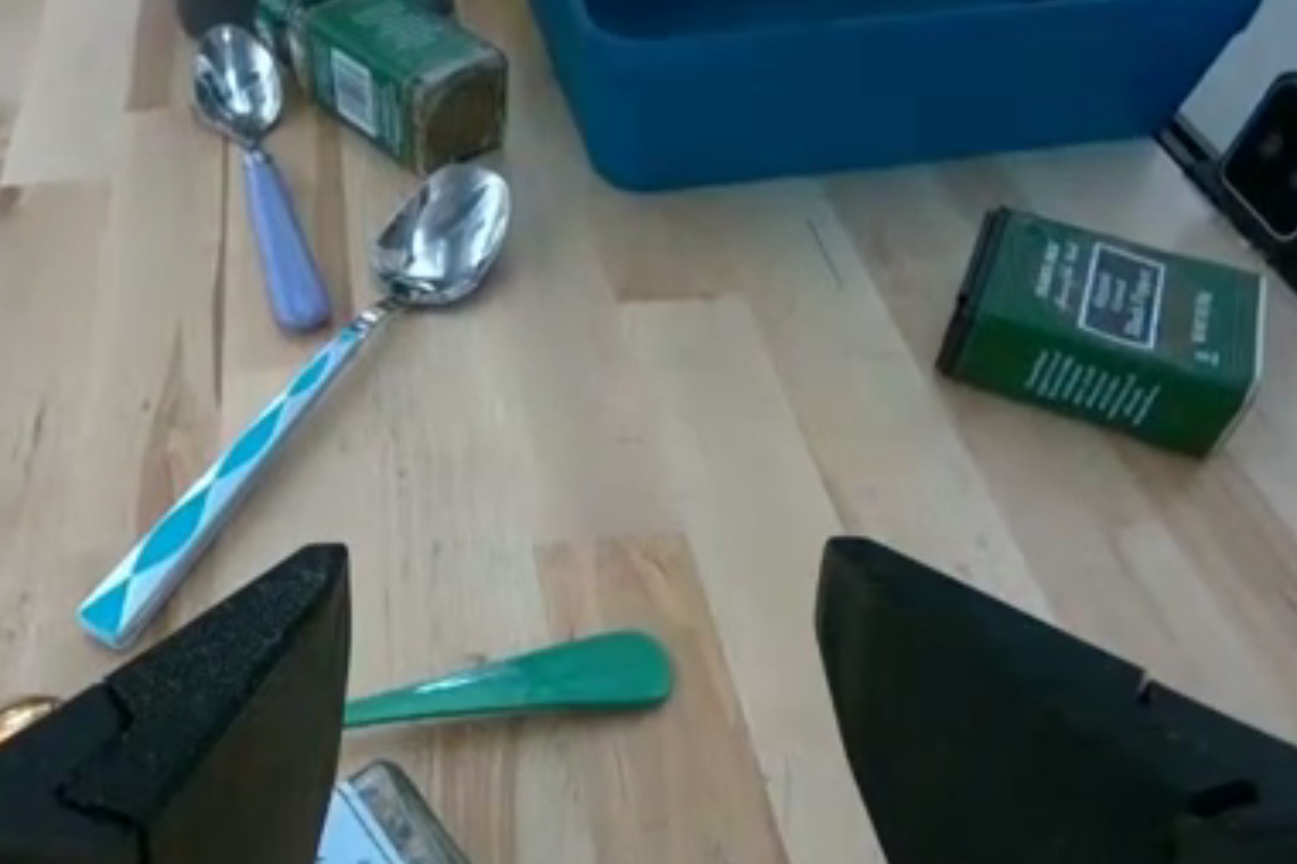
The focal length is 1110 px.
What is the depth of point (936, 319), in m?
0.364
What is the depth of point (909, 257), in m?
0.386
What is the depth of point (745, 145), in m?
0.392
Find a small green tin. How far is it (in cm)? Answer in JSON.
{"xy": [1104, 329], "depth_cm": 31.5}
